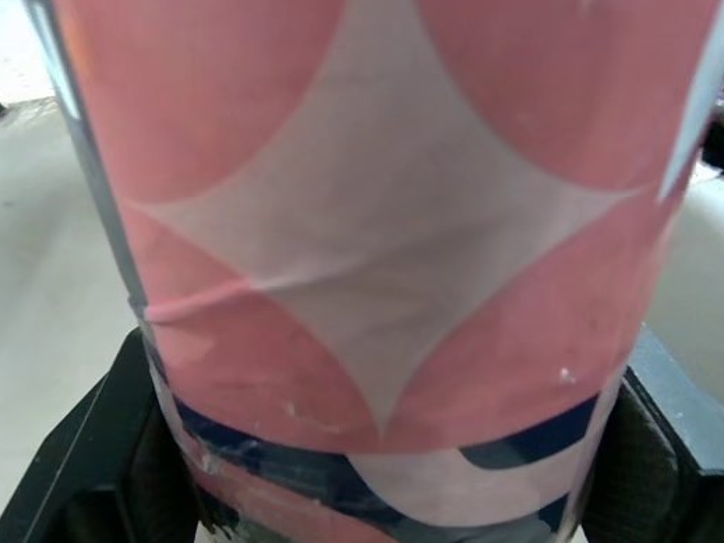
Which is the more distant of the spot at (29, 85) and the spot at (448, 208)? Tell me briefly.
The spot at (29, 85).
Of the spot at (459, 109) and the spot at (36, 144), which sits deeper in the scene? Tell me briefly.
The more distant is the spot at (36, 144).
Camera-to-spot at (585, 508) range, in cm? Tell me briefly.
I'd say 7.3 cm.
